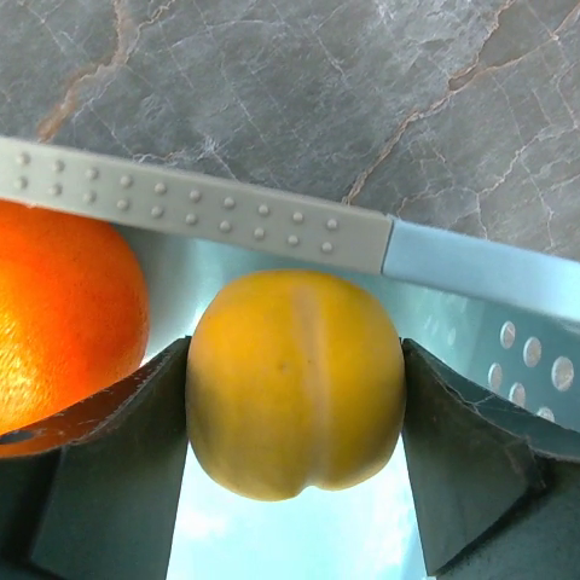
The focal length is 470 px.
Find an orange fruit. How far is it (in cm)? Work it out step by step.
Pixel: (295, 367)
Opposite edges: (288, 271), (301, 489)
Span in pixels = sqrt((301 - 288)**2 + (489 - 271)**2) = 218 px
Actual span ~ 5.5 cm
Depth = focal length * actual span / span in pixels = 470 * 5.5 / 218 = 11.9 cm
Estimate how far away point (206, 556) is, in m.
0.20
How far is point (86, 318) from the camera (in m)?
0.13
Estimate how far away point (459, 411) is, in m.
0.09
